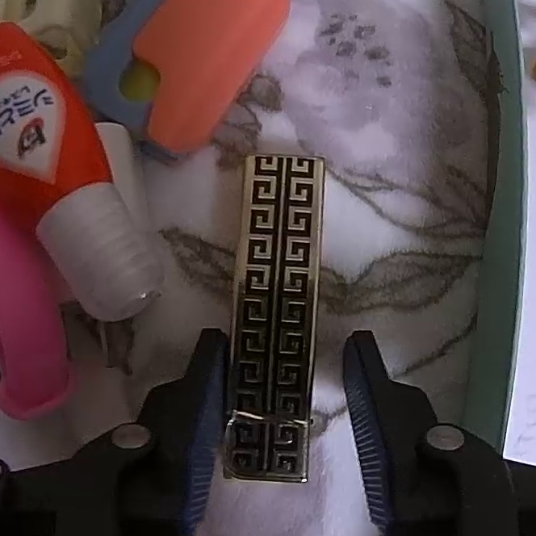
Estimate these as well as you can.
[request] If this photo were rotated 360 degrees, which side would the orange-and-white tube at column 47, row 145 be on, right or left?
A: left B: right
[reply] A
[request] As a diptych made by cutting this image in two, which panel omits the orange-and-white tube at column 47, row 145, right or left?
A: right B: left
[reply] A
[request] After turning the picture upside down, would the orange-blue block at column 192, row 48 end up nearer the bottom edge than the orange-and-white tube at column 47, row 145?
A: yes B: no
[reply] A
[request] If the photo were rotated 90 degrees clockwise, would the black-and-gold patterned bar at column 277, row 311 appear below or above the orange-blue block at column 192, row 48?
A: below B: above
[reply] A
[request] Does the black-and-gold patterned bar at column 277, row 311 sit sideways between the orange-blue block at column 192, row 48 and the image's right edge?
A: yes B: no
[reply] A
